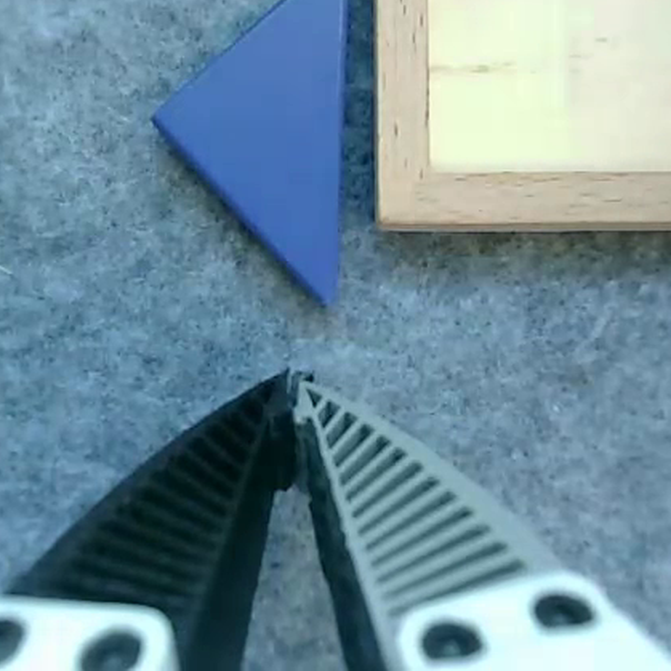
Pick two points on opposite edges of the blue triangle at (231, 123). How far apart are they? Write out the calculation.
Actual size ≈ 3.3 cm
Edge pixels: (154, 121), (341, 126)
Size in the image = sqrt((341 - 154)^2 + (126 - 121)^2) = 187 px
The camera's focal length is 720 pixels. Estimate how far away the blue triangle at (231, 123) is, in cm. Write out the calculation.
Distance from the camera = focal length * actual size / size in the image = 720 * 3.3 / 187 = 12.7 cm
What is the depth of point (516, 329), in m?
0.13
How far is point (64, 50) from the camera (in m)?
0.14
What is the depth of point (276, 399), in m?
0.12
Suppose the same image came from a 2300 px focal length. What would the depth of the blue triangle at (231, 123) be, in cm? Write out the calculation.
Distance from the camera = focal length * actual size / size in the image = 2300 * 3.3 / 187 = 40.6 cm
